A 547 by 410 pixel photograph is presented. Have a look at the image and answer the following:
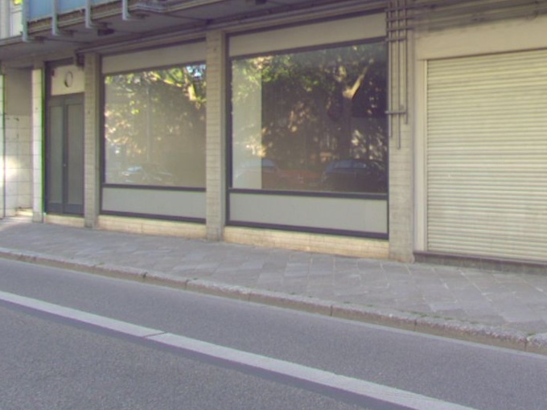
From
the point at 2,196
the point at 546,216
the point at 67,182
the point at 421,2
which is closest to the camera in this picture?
the point at 546,216

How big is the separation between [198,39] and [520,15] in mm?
6298

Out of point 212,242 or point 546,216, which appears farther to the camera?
point 212,242

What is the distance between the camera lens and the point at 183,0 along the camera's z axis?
40.3 ft

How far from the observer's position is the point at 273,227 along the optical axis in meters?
12.5

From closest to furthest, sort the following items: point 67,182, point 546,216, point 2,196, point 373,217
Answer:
point 546,216 < point 373,217 < point 67,182 < point 2,196

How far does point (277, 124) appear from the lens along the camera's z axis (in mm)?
19350

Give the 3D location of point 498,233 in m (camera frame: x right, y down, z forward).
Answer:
(2.71, 0.34, 9.46)

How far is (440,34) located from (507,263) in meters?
2.92

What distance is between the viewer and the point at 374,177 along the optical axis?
71.4ft

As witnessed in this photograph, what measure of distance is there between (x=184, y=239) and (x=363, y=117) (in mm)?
8725

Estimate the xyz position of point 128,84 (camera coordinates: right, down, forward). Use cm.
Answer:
(-289, -241, 1669)

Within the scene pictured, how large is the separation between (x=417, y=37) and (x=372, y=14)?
886 mm

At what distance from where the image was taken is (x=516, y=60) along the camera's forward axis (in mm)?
9135

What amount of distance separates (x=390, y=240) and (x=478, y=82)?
7.81ft

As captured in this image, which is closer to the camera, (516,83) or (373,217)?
(516,83)

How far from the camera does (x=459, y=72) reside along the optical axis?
979cm

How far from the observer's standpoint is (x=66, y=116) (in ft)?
56.6

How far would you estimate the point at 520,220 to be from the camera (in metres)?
9.19

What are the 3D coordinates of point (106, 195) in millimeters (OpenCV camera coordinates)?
(-3165, -199, 16101)

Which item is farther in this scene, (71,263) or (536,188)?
(71,263)

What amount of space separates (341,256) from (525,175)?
3.10 metres

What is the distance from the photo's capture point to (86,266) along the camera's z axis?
11.9 metres
